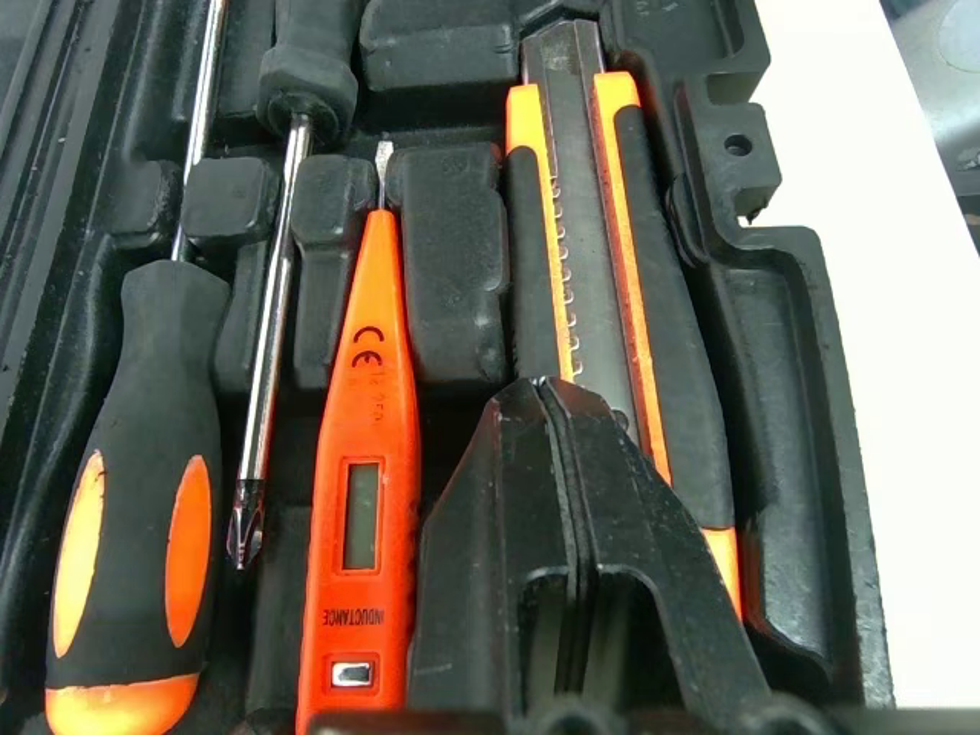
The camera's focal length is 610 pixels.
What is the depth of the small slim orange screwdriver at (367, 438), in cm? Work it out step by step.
Real size ~ 1.6 cm
Edges: (318, 435), (418, 442)
Apparent size = sqrt((418 - 318)**2 + (442 - 435)**2) = 100 px
Depth = focal length * real size / apparent size = 610 * 1.6 / 100 = 9.8 cm
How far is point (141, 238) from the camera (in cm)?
11.8
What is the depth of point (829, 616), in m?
0.083
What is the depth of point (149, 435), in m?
0.098
